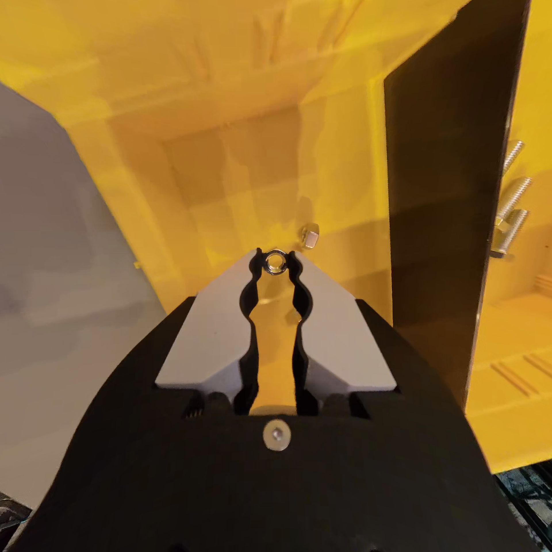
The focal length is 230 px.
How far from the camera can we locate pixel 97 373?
0.643 feet

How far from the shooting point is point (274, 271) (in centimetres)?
14.3

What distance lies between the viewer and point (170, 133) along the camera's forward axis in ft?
0.401

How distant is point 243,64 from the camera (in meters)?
0.079

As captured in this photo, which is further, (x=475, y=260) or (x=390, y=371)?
(x=475, y=260)

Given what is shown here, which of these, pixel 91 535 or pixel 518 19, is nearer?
pixel 91 535

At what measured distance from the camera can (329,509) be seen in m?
0.040

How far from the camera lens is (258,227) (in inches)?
6.26

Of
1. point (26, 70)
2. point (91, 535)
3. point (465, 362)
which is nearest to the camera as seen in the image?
point (91, 535)

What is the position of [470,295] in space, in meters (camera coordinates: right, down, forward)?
(0.092, 0.009, 0.110)

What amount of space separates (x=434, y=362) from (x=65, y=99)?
0.722 ft

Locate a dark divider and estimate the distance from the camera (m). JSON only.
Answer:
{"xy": [442, 209], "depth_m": 0.113}

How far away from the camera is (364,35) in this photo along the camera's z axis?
8.1 centimetres

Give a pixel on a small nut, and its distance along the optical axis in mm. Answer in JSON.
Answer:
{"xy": [275, 264], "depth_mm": 153}

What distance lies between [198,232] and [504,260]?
0.242m

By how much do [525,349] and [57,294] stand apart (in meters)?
0.338

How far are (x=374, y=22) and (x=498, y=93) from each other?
47 millimetres

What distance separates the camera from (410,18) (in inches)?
3.10

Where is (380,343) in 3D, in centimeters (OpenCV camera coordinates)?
(3.4, 2.2, 7.6)
